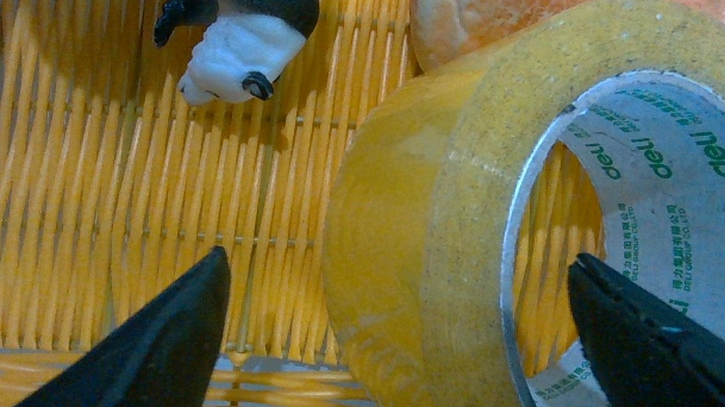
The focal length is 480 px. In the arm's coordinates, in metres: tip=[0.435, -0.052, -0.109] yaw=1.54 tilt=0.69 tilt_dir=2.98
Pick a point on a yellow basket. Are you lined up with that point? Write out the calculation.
Yellow basket: at (107, 185)
Spot straight below the gripper: (392, 266)
Offset right in the image ≈ -0.081 m
Offset up in the image ≈ 0.022 m
Image right, in the arm's axes = (cos(yaw), sin(yaw)) = (cos(1.54), sin(1.54)) = (0.031, 1.000)
Image up, in the arm's axes = (-sin(yaw), cos(yaw)) = (-1.000, 0.031)
Move = offset right × image right + offset up × image up = -0.081 × (0.031, 1.000) + 0.022 × (-1.000, 0.031) = (-0.025, -0.080) m
New position = tip + move = (0.435, -0.052) + (-0.025, -0.080) = (0.410, -0.132) m
Distance to move = √((-0.025)² + (-0.080)²) = 0.084 m
Lined up (within 0.02 m)? 0.084 ≥ 0.02, so no
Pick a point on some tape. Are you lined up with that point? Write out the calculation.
Tape: at (620, 82)
Spot straight below the gripper: (392, 266)
Offset right in the image ≈ 0.038 m
Offset up in the image ≈ 0.035 m
Image right, in the arm's axes = (cos(yaw), sin(yaw)) = (cos(1.54), sin(1.54)) = (0.031, 1.000)
Image up, in the arm's axes = (-sin(yaw), cos(yaw)) = (-1.000, 0.031)
Move = offset right × image right + offset up × image up = 0.038 × (0.031, 1.000) + 0.035 × (-1.000, 0.031) = (-0.034, 0.039) m
New position = tip + move = (0.435, -0.052) + (-0.034, 0.039) = (0.401, -0.013) m
Distance to move = √((-0.034)² + 0.039²) = 0.052 m
Lined up (within 0.02 m)? 0.052 ≥ 0.02, so no
